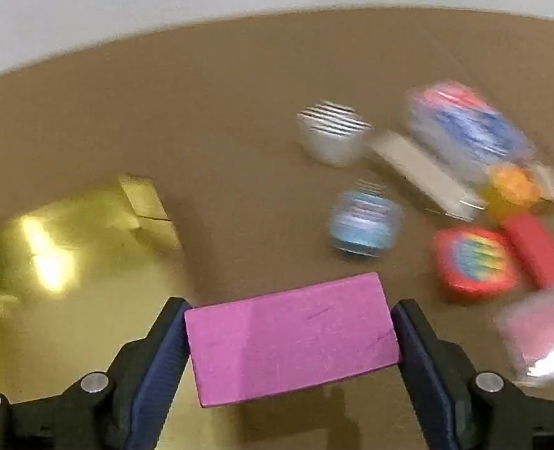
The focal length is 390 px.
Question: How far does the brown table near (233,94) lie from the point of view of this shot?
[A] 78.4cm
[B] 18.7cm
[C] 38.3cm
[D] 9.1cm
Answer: [C] 38.3cm

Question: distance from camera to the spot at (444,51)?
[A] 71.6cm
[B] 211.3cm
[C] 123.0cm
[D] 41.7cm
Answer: [D] 41.7cm

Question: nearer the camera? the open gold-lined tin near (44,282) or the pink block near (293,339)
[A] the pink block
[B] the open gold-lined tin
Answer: [A] the pink block

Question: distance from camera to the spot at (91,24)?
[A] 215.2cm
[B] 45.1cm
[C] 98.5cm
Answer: [B] 45.1cm

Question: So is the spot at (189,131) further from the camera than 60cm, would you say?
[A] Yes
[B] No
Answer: [B] No

